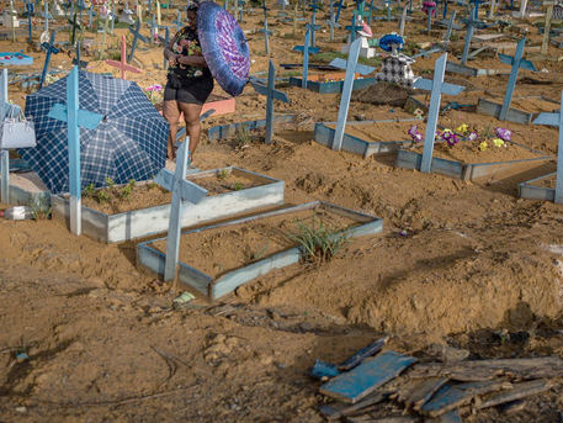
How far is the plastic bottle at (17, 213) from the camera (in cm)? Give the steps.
Edge pixels: (0, 213), (34, 213)
True size ≈ 30.8 cm
Apparent size = 34 - 0 = 34 px
Focal length ≈ 690 px
Depth = focal length * true size / apparent size = 690 * 30.8 / 34 = 625.1 cm
